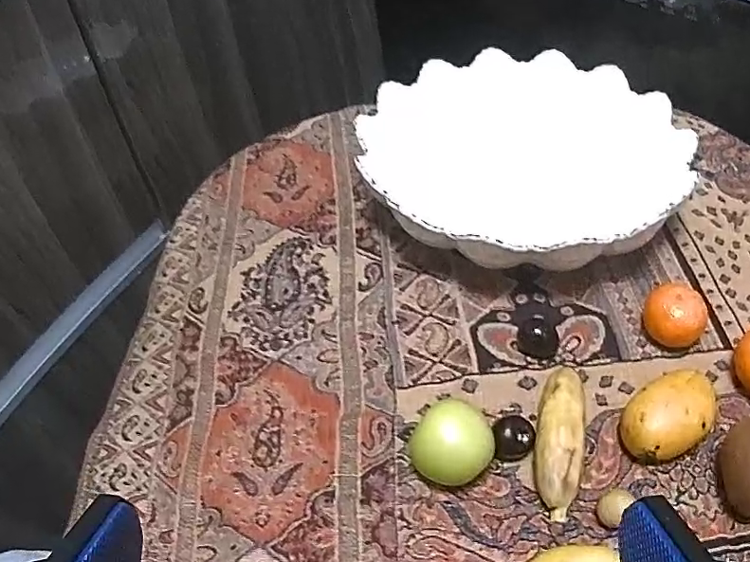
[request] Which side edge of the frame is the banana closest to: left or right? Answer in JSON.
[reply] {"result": "right"}
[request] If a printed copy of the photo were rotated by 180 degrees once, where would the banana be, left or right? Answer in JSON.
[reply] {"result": "left"}
